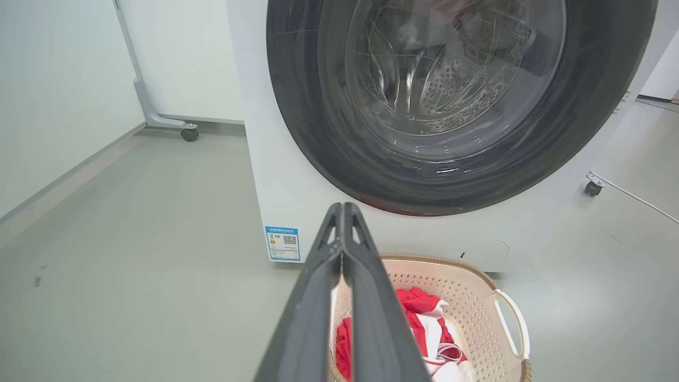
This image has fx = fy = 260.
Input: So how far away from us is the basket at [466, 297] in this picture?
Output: About 19.8 in.
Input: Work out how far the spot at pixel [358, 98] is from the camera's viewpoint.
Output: About 15.3 in.
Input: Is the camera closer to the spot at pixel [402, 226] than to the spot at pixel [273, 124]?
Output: Nope.
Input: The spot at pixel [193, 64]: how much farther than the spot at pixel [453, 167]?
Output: About 20.3 in.
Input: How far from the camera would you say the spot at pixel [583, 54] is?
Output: About 13.1 in.
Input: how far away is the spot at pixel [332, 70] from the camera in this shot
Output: About 13.8 in.
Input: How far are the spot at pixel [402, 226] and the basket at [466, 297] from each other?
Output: About 7.2 in.
